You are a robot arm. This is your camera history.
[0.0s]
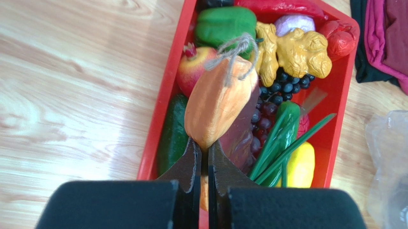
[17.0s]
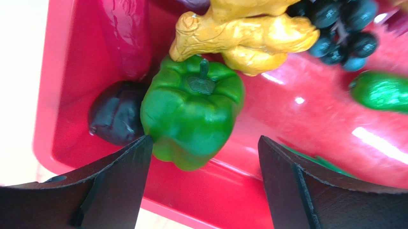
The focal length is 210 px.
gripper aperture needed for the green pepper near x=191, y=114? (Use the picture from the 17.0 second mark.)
Roughly 62 millimeters

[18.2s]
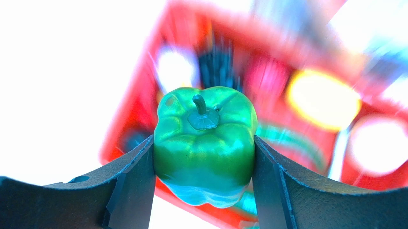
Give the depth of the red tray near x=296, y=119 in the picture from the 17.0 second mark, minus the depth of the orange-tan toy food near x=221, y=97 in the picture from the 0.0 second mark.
86 millimeters

